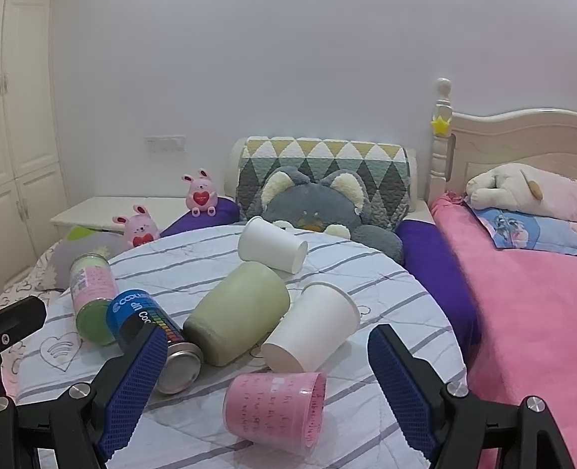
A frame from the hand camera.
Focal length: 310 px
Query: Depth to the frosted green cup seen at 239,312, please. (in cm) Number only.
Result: 29.0
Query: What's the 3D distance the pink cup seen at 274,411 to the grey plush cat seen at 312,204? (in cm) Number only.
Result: 86.4
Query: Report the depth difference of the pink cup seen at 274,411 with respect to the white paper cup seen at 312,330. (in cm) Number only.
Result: -8.0
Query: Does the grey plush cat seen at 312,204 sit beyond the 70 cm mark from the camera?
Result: yes
